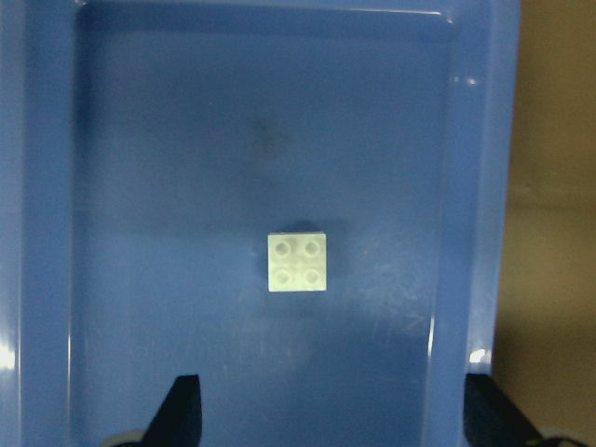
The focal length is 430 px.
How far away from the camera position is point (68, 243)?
0.290 metres

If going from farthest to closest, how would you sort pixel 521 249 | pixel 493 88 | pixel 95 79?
pixel 521 249, pixel 95 79, pixel 493 88

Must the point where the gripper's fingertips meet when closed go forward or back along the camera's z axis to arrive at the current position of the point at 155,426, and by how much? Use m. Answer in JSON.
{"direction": "back", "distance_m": 0.047}

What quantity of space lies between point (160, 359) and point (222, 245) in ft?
0.300

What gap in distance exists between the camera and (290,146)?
294 mm

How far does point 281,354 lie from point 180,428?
188 millimetres

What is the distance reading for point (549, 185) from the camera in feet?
1.018

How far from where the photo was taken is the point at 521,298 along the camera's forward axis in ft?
1.035

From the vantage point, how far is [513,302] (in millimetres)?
315

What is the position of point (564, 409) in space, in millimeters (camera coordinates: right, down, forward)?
(201, 142, 327)

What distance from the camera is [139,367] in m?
0.300

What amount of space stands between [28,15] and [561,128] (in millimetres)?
353

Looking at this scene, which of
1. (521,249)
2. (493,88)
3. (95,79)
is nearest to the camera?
(493,88)

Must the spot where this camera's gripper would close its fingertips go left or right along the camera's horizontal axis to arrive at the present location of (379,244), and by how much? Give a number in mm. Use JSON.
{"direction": "right", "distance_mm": 42}

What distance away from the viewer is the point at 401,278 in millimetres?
301

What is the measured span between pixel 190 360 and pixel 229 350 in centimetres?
2.8

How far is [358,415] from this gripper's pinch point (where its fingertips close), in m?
0.169

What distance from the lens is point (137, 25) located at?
0.283 meters

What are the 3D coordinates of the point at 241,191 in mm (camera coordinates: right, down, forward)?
(-41, -22, 295)

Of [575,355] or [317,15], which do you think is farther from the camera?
[575,355]

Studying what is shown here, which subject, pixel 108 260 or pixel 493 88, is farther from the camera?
pixel 108 260

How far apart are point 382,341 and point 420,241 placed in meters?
0.075

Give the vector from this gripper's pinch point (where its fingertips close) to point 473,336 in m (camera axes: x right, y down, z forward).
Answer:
(0.094, 0.012, 0.106)

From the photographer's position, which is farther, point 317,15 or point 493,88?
point 317,15

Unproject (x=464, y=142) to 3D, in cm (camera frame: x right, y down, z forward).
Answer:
(10.5, -5.2, 28.0)

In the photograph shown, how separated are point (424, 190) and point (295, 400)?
0.174 metres

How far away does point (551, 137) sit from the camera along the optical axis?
307mm
